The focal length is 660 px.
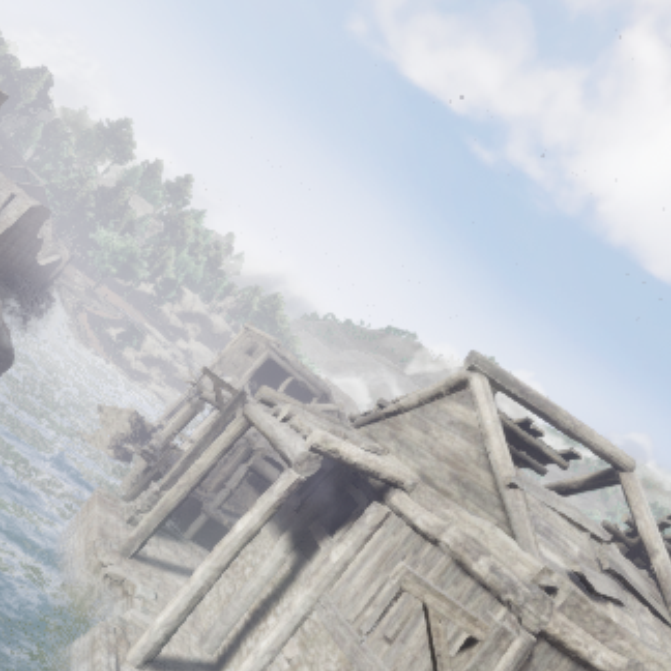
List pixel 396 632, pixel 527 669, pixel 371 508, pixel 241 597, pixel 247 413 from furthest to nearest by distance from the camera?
pixel 247 413, pixel 241 597, pixel 371 508, pixel 396 632, pixel 527 669

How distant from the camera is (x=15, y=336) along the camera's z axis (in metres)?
46.8

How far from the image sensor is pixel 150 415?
55971 mm

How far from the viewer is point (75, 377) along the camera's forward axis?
161 feet

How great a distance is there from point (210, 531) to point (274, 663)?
13.6 m

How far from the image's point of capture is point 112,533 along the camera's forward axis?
1732cm

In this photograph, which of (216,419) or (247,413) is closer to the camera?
(247,413)

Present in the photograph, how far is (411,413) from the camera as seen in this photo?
49.2 ft

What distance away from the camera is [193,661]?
13590mm

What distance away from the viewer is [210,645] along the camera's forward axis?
14393 mm

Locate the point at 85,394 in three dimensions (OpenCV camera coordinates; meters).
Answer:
(-16.10, 4.28, 45.87)

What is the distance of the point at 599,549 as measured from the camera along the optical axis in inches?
427

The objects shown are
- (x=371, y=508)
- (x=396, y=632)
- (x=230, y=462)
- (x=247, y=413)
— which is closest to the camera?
(x=396, y=632)

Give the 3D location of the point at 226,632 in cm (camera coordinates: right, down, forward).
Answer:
(-236, 668, 1445)

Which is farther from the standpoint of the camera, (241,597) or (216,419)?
(216,419)

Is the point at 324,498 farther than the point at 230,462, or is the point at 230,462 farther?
the point at 230,462

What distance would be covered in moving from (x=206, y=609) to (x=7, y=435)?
13.0 metres

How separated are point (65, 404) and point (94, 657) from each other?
28.6 m

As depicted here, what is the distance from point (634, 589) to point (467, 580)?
10.8 feet

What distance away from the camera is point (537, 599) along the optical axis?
29.1 feet

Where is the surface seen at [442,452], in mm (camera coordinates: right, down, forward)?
(2217, 2437, 13106)

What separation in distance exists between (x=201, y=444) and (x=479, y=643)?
14.0m

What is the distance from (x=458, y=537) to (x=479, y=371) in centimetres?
385
